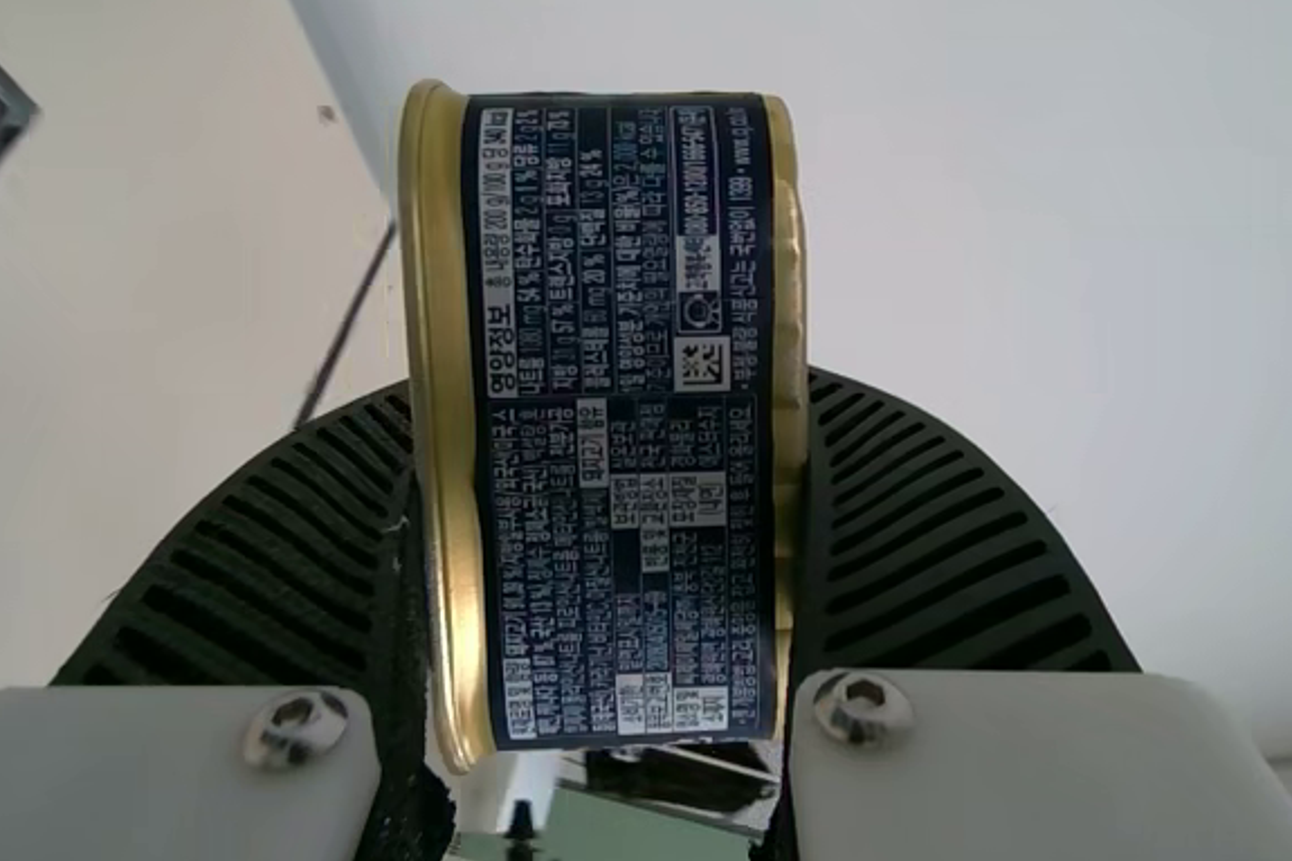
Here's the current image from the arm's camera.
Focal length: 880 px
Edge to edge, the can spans 46 mm.
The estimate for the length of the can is 80 mm.
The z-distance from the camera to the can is 101 mm.
